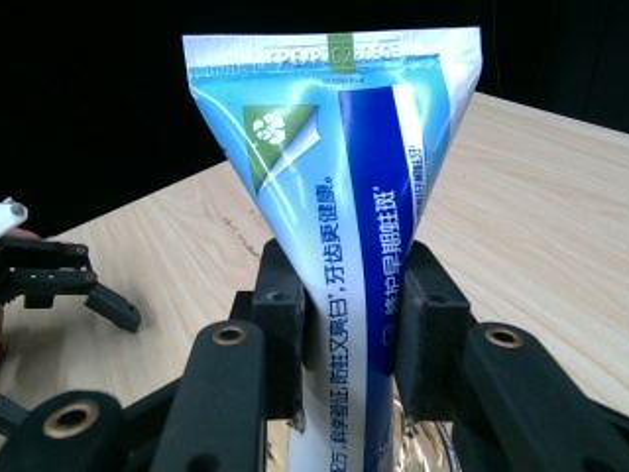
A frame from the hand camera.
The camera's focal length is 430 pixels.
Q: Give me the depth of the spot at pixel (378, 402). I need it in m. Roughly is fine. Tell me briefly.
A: Relative to the camera, the spot at pixel (378, 402) sits at a depth of 0.09 m.
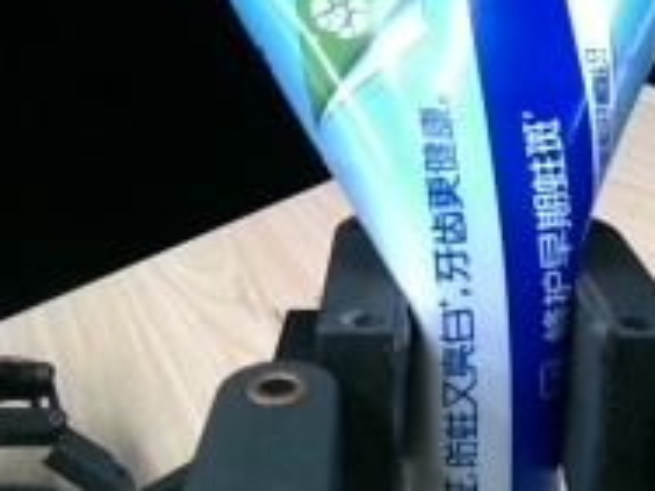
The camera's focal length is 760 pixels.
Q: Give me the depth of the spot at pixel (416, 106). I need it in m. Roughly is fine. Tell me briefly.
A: Relative to the camera, the spot at pixel (416, 106) sits at a depth of 0.08 m.
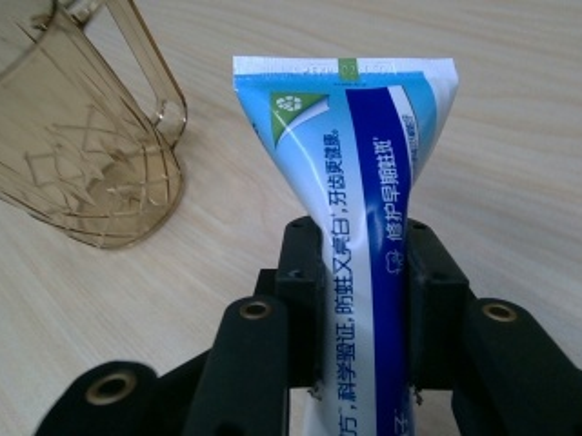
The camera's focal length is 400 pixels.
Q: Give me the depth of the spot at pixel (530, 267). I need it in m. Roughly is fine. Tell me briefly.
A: Relative to the camera, the spot at pixel (530, 267) sits at a depth of 0.15 m.
